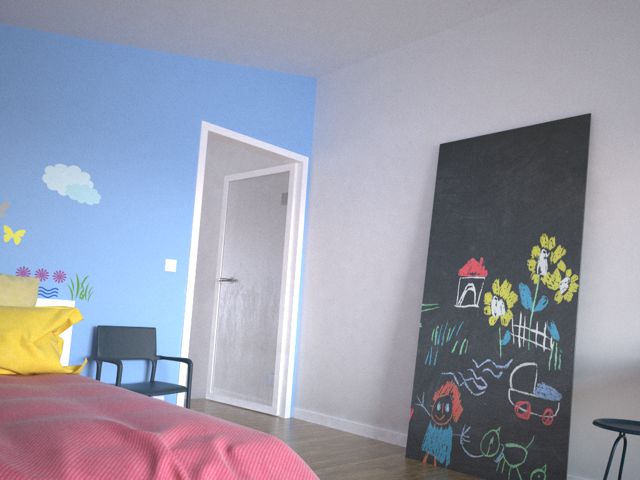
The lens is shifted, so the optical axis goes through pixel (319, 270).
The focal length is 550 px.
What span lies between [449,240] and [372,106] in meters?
1.35

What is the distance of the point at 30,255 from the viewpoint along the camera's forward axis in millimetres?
3098

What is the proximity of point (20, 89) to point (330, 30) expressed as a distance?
1.89 meters

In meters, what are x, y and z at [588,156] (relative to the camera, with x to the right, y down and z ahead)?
(1.44, -0.61, 2.97)

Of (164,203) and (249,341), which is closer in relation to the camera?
(164,203)

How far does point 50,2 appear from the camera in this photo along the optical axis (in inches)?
110

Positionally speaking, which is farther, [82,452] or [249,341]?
[249,341]

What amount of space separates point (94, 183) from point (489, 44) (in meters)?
2.62

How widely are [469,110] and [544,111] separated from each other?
1.69ft

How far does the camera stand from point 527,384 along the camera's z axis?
293 centimetres

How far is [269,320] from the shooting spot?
15.1 ft

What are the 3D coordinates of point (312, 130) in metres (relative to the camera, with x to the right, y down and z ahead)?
(-0.06, -1.17, 4.65)

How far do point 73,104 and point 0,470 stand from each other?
264cm

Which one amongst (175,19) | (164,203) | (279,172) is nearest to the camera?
(175,19)

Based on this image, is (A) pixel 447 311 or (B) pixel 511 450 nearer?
(B) pixel 511 450

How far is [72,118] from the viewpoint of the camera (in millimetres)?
3271

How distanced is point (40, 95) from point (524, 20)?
9.48 ft

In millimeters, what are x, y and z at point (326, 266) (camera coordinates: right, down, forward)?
(52, -31, 4363)

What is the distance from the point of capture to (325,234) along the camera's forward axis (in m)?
4.41

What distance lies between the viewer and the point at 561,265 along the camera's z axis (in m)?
2.94

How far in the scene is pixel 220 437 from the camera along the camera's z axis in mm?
1587

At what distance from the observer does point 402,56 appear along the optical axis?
4042 millimetres

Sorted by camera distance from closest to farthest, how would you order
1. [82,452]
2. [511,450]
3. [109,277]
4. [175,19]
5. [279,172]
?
[82,452] < [511,450] < [175,19] < [109,277] < [279,172]
